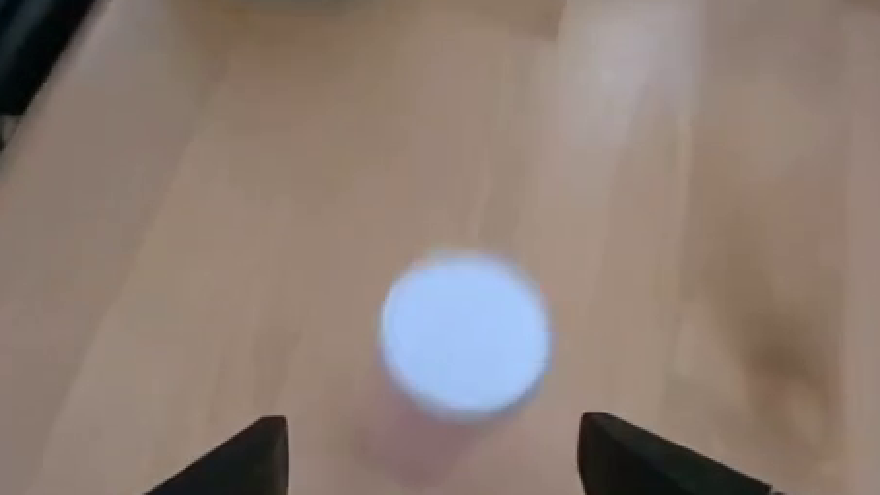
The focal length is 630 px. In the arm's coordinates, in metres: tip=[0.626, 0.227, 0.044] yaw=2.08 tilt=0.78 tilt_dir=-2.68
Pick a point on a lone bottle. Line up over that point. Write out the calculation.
Lone bottle: pixel (463, 350)
Going straight down, the gripper lands at: (443, 445)
Error right in the image ≈ -0.001 m
Error up in the image ≈ 0.006 m
Image right, in the arm's axes = (cos(yaw), sin(yaw)) = (cos(2.08), sin(2.08)) = (-0.487, 0.873)
Image up, in the arm's axes = (-sin(yaw), cos(yaw)) = (-0.873, -0.487)
Move = error right × image right + error up × image up = -0.001 × (-0.487, 0.873) + 0.006 × (-0.873, -0.487) = (-0.005, -0.004) m
New position = tip + move = (0.626, 0.227) + (-0.005, -0.004) = (0.621, 0.223) m
Distance to move = √((-0.005)² + (-0.004)²) = 0.006 m
Lined up before moving (within 0.02 m)? 0.006 < 0.02, so yes
